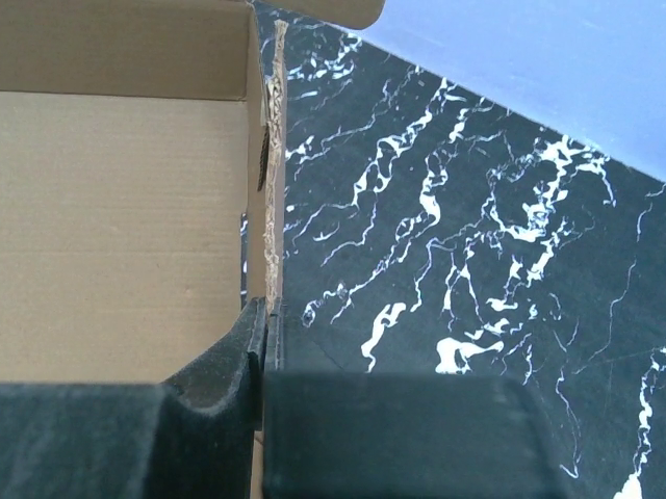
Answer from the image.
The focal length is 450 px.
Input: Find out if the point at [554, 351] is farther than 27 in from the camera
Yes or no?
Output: No.
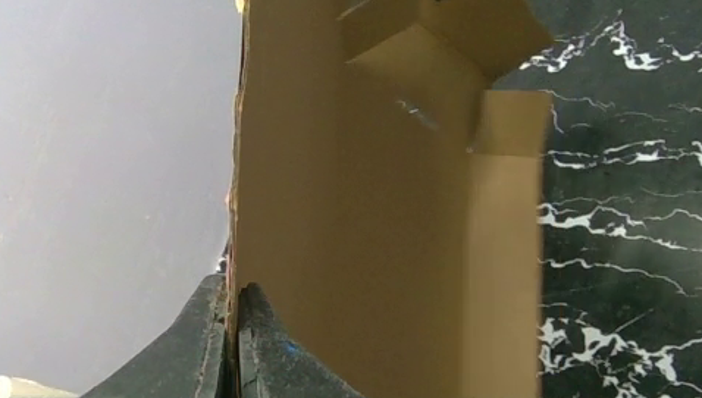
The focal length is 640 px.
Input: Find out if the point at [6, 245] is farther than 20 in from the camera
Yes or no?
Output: Yes.
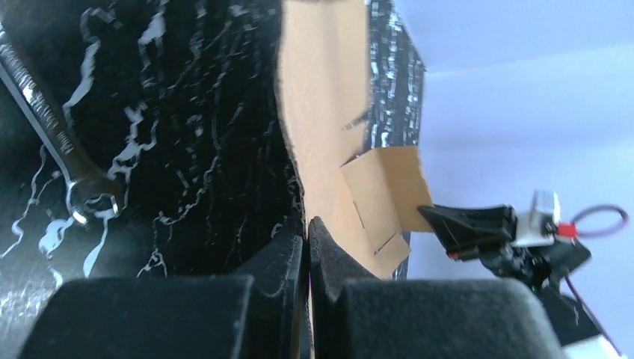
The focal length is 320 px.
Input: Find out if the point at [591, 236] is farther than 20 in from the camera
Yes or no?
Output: Yes.
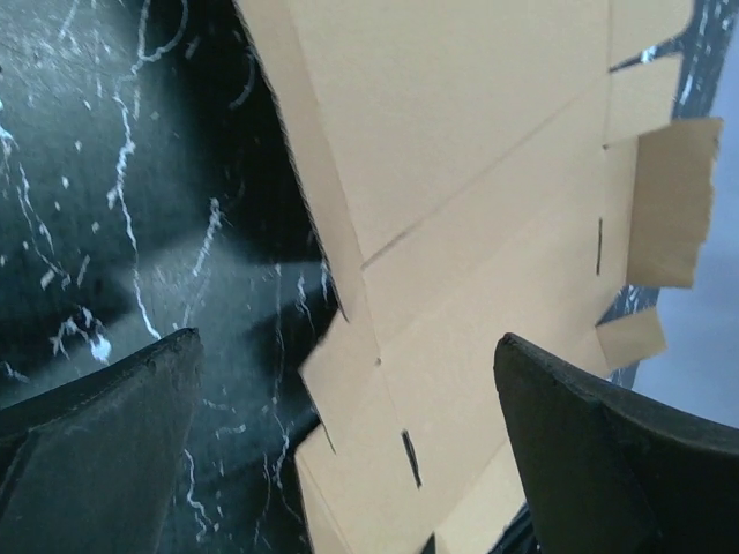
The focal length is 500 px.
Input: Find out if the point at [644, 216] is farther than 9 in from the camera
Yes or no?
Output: Yes.
